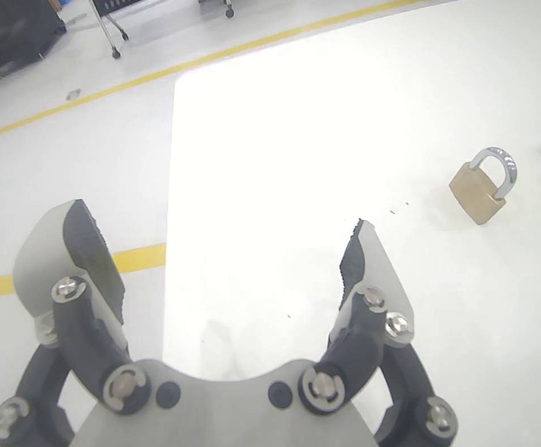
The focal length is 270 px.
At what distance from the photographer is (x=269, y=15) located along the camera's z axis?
1942 mm

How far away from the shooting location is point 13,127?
1.818 m

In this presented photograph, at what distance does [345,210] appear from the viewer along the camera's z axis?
0.912 ft

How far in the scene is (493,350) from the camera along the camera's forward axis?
8.13 inches

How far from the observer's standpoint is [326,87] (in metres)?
0.373

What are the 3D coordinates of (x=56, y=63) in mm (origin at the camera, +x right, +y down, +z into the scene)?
(-2194, -1655, 2334)

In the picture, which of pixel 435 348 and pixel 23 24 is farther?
pixel 23 24

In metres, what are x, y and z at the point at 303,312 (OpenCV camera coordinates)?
(0.027, 0.074, 0.236)

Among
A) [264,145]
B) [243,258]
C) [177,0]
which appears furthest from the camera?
[177,0]

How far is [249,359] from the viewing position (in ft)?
0.734

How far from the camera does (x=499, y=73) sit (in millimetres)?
338

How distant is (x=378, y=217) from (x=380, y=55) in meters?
0.268

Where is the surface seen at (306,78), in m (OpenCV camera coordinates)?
(0.053, -0.211, 0.390)

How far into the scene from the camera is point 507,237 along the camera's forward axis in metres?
0.243

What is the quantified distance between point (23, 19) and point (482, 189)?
13.179ft

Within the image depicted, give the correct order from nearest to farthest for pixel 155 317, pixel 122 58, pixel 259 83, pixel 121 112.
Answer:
pixel 259 83
pixel 155 317
pixel 121 112
pixel 122 58

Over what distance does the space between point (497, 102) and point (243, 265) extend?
1.099ft

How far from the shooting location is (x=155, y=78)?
176.4cm

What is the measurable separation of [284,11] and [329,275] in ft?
7.691

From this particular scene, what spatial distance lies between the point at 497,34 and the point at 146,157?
4.539ft

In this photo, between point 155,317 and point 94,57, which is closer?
point 155,317

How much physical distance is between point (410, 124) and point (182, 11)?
291.8 cm

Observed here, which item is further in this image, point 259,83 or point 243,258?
point 259,83
